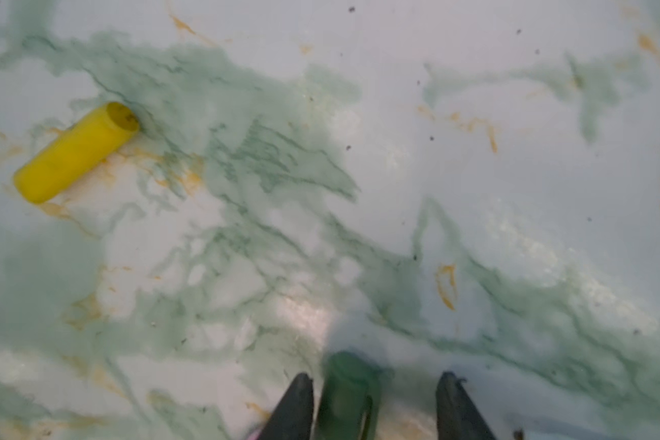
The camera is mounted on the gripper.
Q1. i need the depth for the yellow cap seen at (104, 130)
Measure in centimetres. Reply in plain English.
A1. 10.2cm from the camera.

